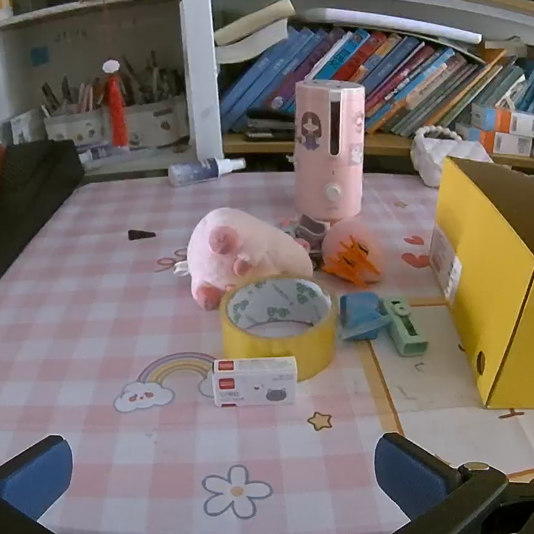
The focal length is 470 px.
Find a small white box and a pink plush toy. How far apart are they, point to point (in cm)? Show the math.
Small white box: pixel (254, 383), depth ≈ 30.6 cm
Pink plush toy: pixel (241, 257), depth ≈ 37.2 cm
Difference in the image plane ≈ 9.2 cm
Depth difference = 37.2 - 30.6 = 6.6 cm
Distance = √(difference in the image plane² + depth difference²) = √(9.2² + 6.6²) = 11.3 cm
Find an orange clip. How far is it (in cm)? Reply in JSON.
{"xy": [351, 263], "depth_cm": 41.1}
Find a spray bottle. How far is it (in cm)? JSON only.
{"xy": [205, 170], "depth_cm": 66.8}
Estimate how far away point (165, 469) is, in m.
0.277
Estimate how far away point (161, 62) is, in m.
0.829
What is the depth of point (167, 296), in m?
0.433
